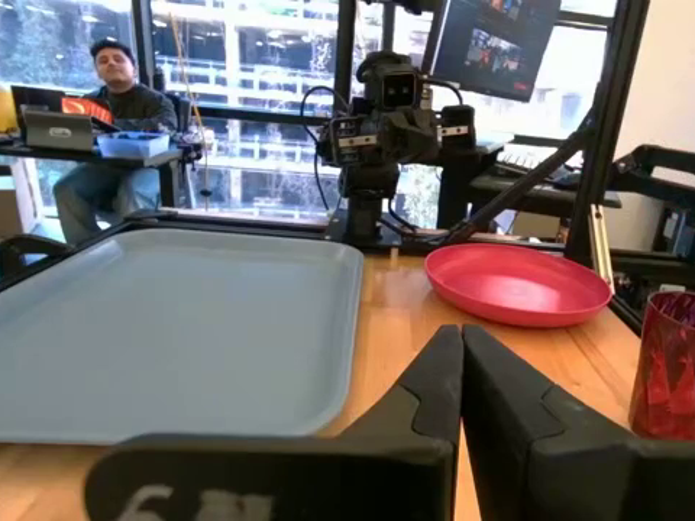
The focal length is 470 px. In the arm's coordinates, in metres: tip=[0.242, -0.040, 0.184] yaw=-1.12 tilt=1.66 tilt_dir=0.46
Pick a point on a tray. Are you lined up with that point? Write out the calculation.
Tray: pixel (180, 333)
Spot straight below the gripper: below the picture
Gap right in the picture ≈ -0.225 m
Gap up in the picture ≈ 0.331 m
Picture right, in the arm's axes = (cos(yaw), sin(yaw)) = (cos(-1.12), sin(-1.12)) = (0.436, -0.900)
Picture up, in the arm's axes = (-sin(yaw), cos(yaw)) = (0.900, 0.436)
Move = gap right × picture right + gap up × picture up = -0.225 × (0.436, -0.900) + 0.331 × (0.900, 0.436) = (0.200, 0.347) m
Target = tip + move = (0.242, -0.040) + (0.200, 0.347) = (0.442, 0.307) m
Length of the move = √(0.200² + 0.347²) = 0.401 m
Lined up (within 0.02 m)? 0.401 ≥ 0.02, so no
